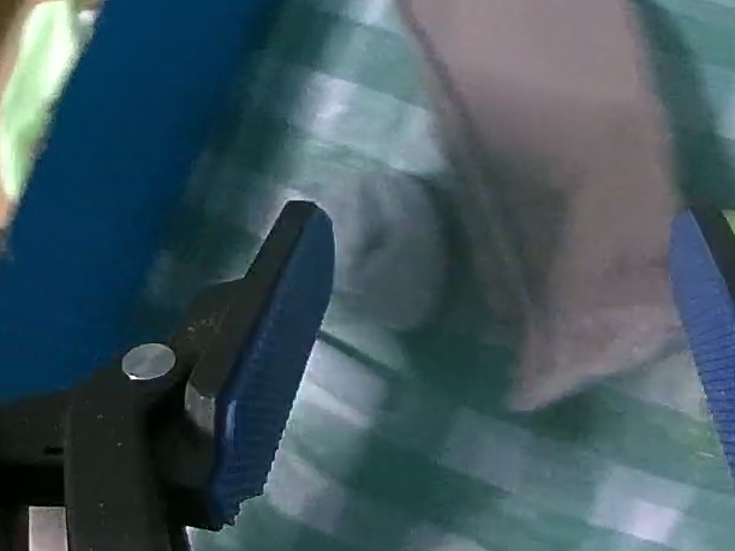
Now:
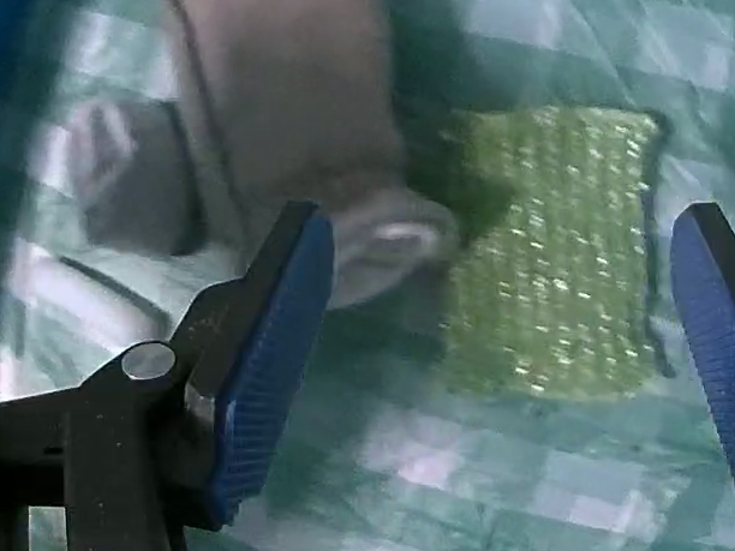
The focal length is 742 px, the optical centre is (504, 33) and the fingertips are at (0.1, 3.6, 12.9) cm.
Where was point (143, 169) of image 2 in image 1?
[412, 247]
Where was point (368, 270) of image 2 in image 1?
[635, 349]
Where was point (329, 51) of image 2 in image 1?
[619, 152]
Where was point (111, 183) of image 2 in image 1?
[382, 258]
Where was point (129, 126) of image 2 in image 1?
[400, 203]
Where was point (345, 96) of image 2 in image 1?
[638, 198]
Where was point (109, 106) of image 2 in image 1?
[377, 180]
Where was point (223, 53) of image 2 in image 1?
[507, 142]
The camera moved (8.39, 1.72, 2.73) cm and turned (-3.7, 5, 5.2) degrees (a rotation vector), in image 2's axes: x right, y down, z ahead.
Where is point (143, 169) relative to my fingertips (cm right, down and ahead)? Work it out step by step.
Match in image 1: (412, 247)
Lens distortion: too large to triangulate
Depth ≈ 25.3 cm
Right of the camera ≈ -13.6 cm
Down from the camera ≈ 5.1 cm
Offset = (right, down, depth) - fingertips = (-13.6, 5.1, 25.3) - (0.1, 3.6, 12.9) = (-13.7, 1.5, 12.4) cm
If I closed now, would that point be between the fingertips? no
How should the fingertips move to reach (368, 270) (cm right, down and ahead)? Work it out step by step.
Match in image 1: (635, 349)
Lens distortion: too large to triangulate
Depth ≈ 24.9 cm
Right of the camera ≈ -4.8 cm
Down from the camera ≈ 8.4 cm
Offset = (right, down, depth) - fingertips = (-4.8, 8.4, 24.9) - (0.1, 3.6, 12.9) = (-4.9, 4.8, 12.0) cm
If I closed now, would that point be between the fingertips? no
